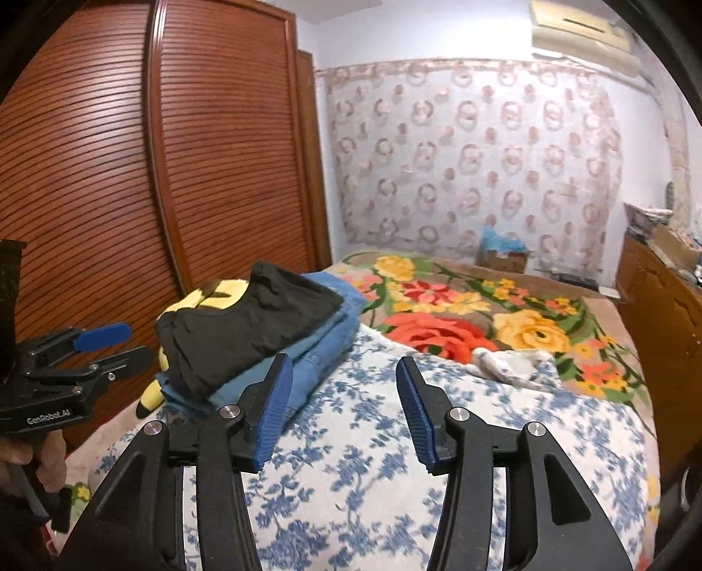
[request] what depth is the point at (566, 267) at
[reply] 1.468 m
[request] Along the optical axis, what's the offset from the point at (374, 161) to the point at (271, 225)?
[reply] -0.833 m
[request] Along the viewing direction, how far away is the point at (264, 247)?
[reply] 1.103 m
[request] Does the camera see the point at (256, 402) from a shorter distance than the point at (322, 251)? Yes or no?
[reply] yes
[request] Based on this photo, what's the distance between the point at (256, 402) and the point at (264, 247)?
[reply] 1.082 m
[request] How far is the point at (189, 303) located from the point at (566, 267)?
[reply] 2.217 m
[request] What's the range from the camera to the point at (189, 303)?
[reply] 0.686 m
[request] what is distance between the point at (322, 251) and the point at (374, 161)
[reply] 0.831 m
